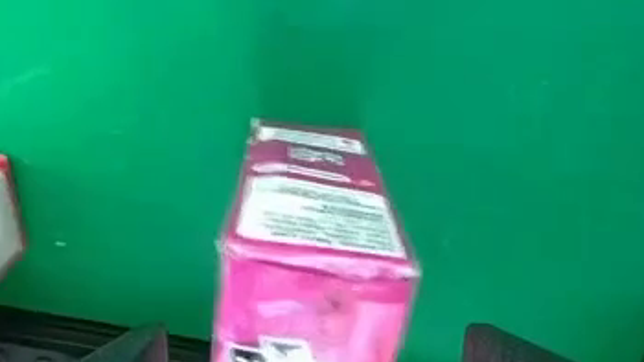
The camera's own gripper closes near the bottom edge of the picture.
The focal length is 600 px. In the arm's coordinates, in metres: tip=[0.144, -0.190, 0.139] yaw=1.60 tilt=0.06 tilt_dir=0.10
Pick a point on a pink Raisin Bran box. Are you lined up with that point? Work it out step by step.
Pink Raisin Bran box: pixel (321, 272)
Where the gripper would land: (309, 290)
Error right in the picture ≈ 0.002 m
Error up in the picture ≈ 0.004 m
Picture right, in the arm's axes = (cos(yaw), sin(yaw)) = (cos(1.60), sin(1.60)) = (-0.029, 1.000)
Picture up, in the arm's axes = (-sin(yaw), cos(yaw)) = (-1.000, -0.029)
Move = error right × picture right + error up × picture up = 0.002 × (-0.029, 1.000) + 0.004 × (-1.000, -0.029) = (-0.004, 0.002) m
Target = tip + move = (0.144, -0.190) + (-0.004, 0.002) = (0.140, -0.188) m
Length of the move = √((-0.004)² + 0.002²) = 0.004 m
Lined up (within 0.02 m)? 0.004 < 0.02, so yes
